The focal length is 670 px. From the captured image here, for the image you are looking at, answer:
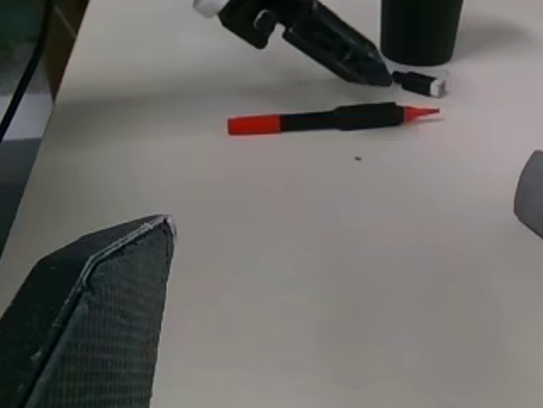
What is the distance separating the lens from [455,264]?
11.84 inches

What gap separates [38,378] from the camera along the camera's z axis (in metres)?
0.063

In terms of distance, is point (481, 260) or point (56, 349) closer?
point (56, 349)

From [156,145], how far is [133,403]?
32.3 cm

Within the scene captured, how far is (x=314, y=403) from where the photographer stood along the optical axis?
235 millimetres

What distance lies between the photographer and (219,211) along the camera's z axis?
33.8cm

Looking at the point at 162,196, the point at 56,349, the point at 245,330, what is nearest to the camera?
the point at 56,349

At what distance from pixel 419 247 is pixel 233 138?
0.476 ft

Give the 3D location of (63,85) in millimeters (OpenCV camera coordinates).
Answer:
(-140, -80, 469)

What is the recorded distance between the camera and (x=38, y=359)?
2.52 inches

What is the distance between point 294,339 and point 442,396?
0.198 feet

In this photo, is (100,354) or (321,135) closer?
(100,354)

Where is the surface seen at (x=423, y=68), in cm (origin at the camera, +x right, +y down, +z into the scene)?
(11.7, -10.4, 50.5)

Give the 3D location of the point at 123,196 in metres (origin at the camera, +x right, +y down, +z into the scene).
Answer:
(-0.075, -0.004, 0.353)

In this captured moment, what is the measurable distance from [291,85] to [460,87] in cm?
12.2

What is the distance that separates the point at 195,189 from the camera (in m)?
0.356

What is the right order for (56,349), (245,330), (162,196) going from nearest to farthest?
1. (56,349)
2. (245,330)
3. (162,196)

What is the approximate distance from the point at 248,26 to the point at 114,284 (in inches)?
13.33

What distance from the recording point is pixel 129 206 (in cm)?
34.4

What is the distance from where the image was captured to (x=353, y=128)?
0.413m

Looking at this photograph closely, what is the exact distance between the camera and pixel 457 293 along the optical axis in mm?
283

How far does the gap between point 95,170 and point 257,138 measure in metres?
0.094

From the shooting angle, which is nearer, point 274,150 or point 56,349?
point 56,349
